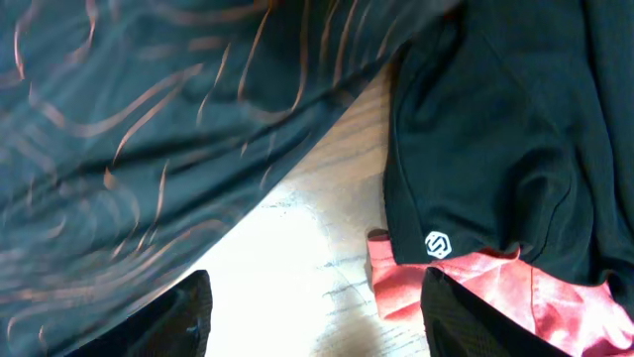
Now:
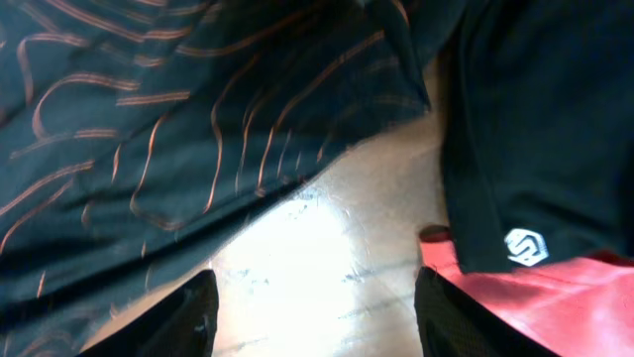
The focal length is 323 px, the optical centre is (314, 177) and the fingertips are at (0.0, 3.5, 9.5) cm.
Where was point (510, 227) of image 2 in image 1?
[429, 230]
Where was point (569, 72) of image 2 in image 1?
[462, 128]
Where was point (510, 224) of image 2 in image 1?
[428, 228]
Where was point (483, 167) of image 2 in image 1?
[409, 188]
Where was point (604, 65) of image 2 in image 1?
[483, 125]
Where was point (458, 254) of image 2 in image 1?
[393, 250]
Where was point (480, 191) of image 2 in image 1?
[408, 205]
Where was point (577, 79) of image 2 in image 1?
[467, 133]
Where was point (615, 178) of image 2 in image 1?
[493, 198]
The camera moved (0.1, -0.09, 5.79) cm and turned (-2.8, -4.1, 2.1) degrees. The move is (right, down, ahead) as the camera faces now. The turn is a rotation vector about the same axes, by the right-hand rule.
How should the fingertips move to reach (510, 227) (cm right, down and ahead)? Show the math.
In image 1: (429, 230)
Lens distortion: small
With the camera's turn undone = (429, 230) rotated by (2.8, 4.1, -2.1) degrees = (457, 210)
Disparity in x = 457 − 510 = -53 px
Pixels from centre = 457 − 314 = 143 px
Depth = (focal length × move right − pixels from centre × move ahead) ÷ disparity = (323 × 0.1 − 143 × 5.79) ÷ (-53) = (32.3 − 827.97) ÷ (-53) = -795.67 ÷ (-53) = 15.0 cm
Right of the camera = (x − centre x) × depth ÷ focal length = (510 − 314) × 15.0 ÷ 323 = 9.1 cm
Down from the camera = (y − centre y) × depth ÷ focal length = (227 − 177) × 15.0 ÷ 323 = 2.3 cm
Offset = (right, down, depth) − fingertips = (9.1, 2.3, 15.0) − (0.0, 3.5, 9.5) = (9.1, -1.2, 5.5) cm
If I closed now, would that point be between the fingertips? no
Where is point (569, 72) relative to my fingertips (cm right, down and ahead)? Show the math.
In image 1: (462, 128)
Lens distortion: small
With the camera's turn undone = (462, 128) rotated by (2.8, 4.1, -2.1) degrees = (490, 104)
Disparity in x = 490 − 569 = -79 px
Pixels from centre = 490 − 314 = 176 px
Depth = (focal length × move right − pixels from centre × move ahead) ÷ disparity = (323 × 0.1 − 176 × 5.79) ÷ (-79) = (32.3 − 1019.04) ÷ (-79) = -986.74 ÷ (-79) = 12.5 cm
Right of the camera = (x − centre x) × depth ÷ focal length = (569 − 314) × 12.5 ÷ 323 = 9.9 cm
Down from the camera = (y − centre y) × depth ÷ focal length = (72 − 177) × 12.5 ÷ 323 = -4.1 cm
Offset = (right, down, depth) − fingertips = (9.9, -4.1, 12.5) − (0.0, 3.5, 9.5) = (9.9, -7.6, 3.0) cm
If I closed now, would that point be between the fingertips? no
